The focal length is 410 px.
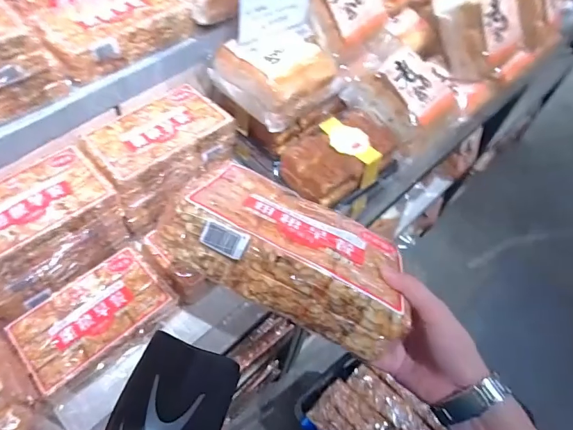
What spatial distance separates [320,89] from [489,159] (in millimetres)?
1191

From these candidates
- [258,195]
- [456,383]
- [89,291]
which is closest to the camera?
[456,383]

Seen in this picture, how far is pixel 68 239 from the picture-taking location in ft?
1.94

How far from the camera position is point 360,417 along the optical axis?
2.950 ft

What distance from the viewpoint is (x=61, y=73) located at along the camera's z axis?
61.4 centimetres

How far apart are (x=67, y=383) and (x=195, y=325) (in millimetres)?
206

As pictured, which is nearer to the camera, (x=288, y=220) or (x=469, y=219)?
(x=288, y=220)

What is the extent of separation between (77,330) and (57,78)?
0.39 metres

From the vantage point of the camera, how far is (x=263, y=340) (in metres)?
0.93

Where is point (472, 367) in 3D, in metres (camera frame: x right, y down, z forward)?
(0.154, 0.127, 0.356)

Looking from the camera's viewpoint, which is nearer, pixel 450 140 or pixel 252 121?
pixel 252 121

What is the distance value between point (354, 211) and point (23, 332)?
0.58 m

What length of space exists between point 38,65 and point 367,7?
0.56m

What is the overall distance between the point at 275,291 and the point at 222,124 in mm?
415

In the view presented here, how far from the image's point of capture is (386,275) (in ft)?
1.29

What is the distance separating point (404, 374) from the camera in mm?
399

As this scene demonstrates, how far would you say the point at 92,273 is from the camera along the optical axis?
2.132 ft

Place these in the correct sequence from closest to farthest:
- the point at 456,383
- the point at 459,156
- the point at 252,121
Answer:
1. the point at 456,383
2. the point at 252,121
3. the point at 459,156

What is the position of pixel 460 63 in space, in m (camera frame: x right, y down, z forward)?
(0.376, -0.329, 0.926)

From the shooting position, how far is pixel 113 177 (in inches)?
23.98

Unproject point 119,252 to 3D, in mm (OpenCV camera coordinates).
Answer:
(-288, 64, 682)

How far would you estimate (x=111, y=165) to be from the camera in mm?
630

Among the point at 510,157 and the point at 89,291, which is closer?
the point at 89,291
